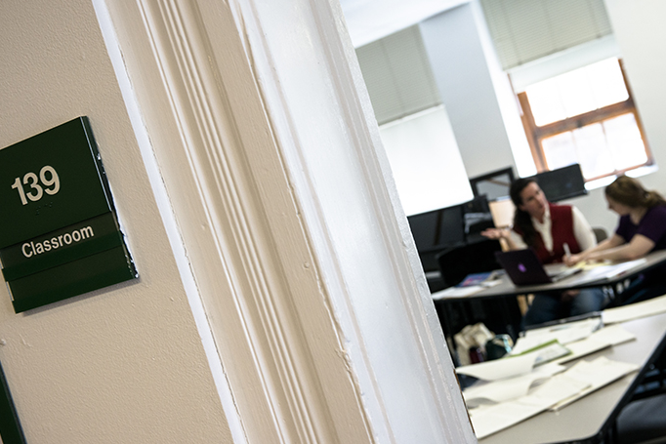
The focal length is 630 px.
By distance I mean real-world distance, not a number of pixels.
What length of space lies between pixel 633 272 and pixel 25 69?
3.49 m

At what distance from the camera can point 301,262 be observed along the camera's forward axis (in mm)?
669

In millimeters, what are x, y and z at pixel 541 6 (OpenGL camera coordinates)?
(2236, 2315, -6767)

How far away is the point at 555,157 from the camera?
7096 millimetres

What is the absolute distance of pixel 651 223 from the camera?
383cm

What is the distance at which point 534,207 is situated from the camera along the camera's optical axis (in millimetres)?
4467

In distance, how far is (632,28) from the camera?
20.1ft

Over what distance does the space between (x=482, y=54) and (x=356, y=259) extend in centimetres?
656

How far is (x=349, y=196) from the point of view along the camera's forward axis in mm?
735

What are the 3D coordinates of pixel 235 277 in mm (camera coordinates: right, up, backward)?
(-107, -61, -691)

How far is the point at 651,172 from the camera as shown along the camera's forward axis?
6311 millimetres

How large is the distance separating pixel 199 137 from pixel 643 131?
6798 mm

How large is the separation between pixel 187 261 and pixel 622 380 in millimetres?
1912

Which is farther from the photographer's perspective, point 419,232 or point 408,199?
point 408,199

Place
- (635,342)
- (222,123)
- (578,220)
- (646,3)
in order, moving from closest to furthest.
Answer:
1. (222,123)
2. (635,342)
3. (578,220)
4. (646,3)

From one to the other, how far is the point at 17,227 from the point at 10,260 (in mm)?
49

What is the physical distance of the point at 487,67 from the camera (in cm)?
682

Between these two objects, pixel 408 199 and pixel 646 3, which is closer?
pixel 646 3

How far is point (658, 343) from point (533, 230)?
2.20 metres

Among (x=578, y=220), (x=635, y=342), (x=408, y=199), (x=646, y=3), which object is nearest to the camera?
(x=635, y=342)

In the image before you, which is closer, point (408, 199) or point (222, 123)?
point (222, 123)

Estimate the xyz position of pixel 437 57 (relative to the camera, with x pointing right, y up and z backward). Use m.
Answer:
(1.17, 1.85, -7.08)

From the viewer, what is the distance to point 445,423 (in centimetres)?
77
